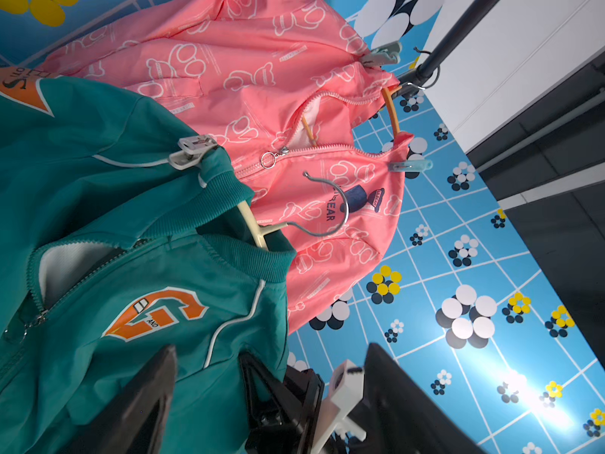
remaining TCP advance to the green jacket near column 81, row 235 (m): 0.095
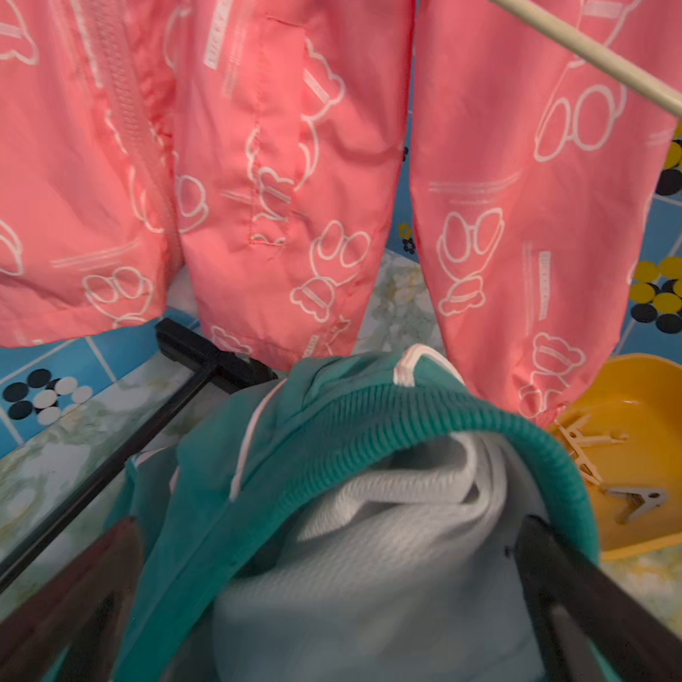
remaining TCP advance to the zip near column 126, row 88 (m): 0.165
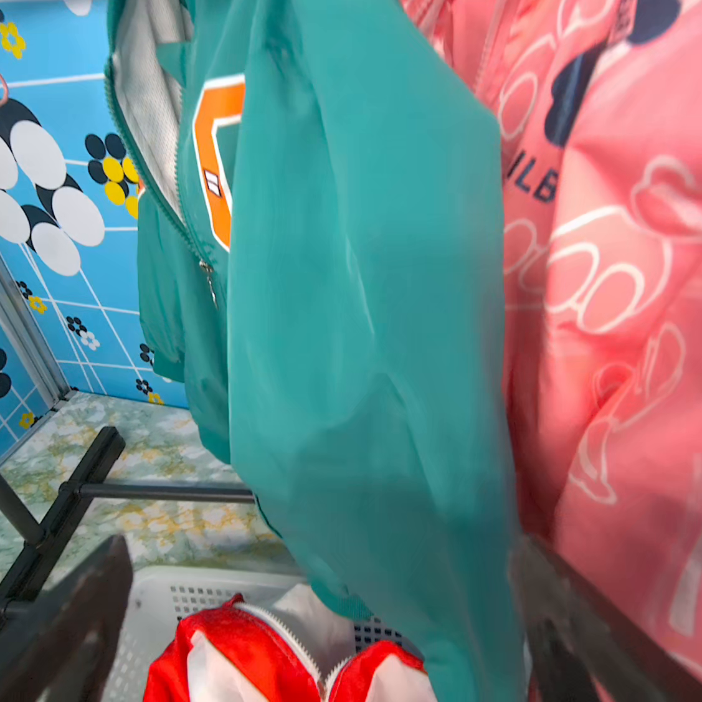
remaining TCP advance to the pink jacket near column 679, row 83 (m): 0.040
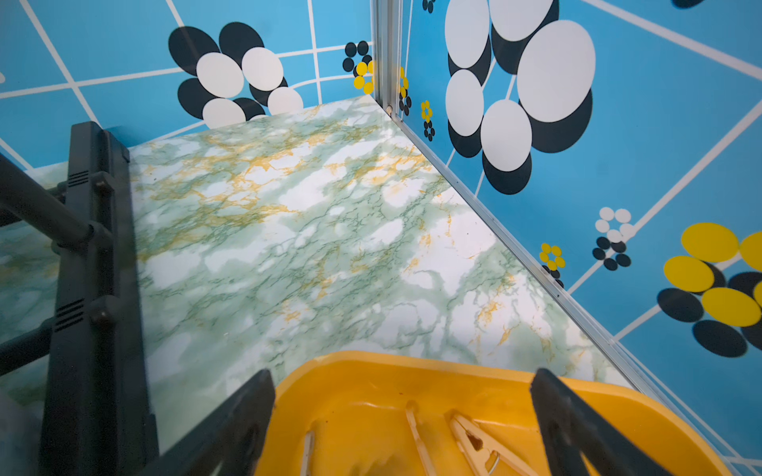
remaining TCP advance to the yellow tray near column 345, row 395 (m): 0.056
